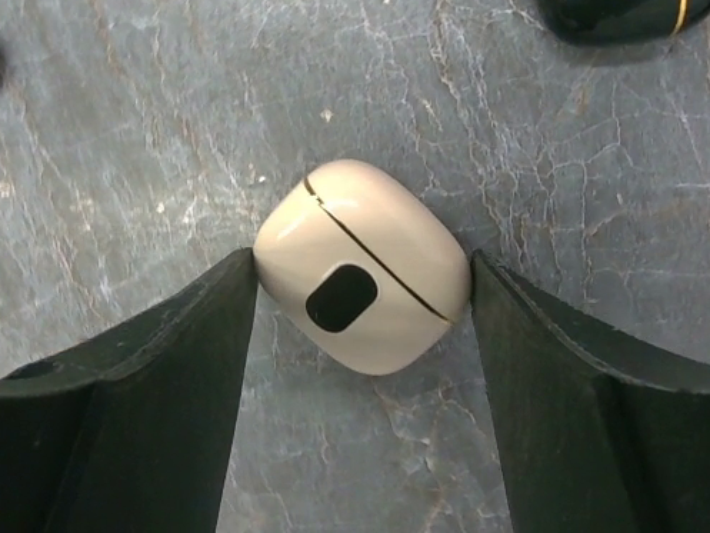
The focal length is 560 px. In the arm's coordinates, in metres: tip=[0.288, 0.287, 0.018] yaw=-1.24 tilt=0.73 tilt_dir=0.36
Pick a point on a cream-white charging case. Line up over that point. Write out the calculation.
Cream-white charging case: pixel (365, 269)
Spot straight below the gripper: (363, 268)
Error right in the picture ≈ 0.002 m
Error up in the picture ≈ 0.005 m
Picture right, in the arm's axes = (cos(yaw), sin(yaw)) = (cos(-1.24), sin(-1.24)) = (0.325, -0.946)
Picture up, in the arm's axes = (-sin(yaw), cos(yaw)) = (0.946, 0.325)
Move = error right × picture right + error up × picture up = 0.002 × (0.325, -0.946) + 0.005 × (0.946, 0.325) = (0.005, 0.000) m
Goal = tip + move = (0.288, 0.287) + (0.005, 0.000) = (0.293, 0.287) m
Length of the move = √(0.005² + 0.000²) = 0.005 m
Lined up before moving (within 0.02 m)? 0.005 < 0.02, so yes
